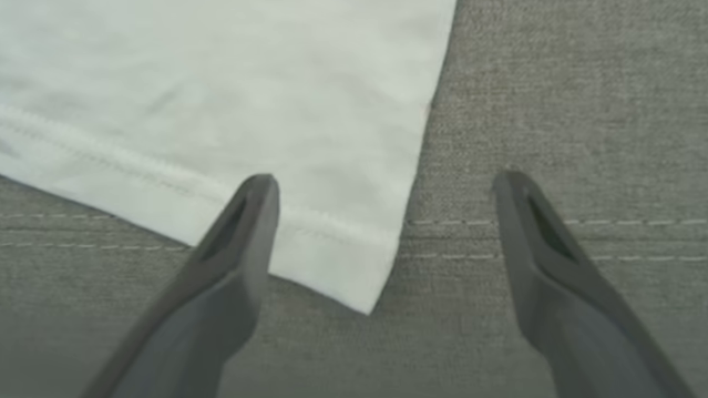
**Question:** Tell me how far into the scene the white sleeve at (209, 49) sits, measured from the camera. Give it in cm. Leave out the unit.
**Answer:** 13.2

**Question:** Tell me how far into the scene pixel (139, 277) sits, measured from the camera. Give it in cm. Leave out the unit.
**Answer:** 14.6

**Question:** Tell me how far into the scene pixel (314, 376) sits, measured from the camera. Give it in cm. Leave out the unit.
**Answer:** 15.2

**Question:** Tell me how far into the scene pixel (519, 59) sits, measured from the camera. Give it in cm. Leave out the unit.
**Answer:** 11.9

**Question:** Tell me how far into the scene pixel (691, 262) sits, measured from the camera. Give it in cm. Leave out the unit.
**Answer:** 11.4

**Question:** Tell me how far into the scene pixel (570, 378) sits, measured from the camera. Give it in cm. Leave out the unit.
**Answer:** 7.5

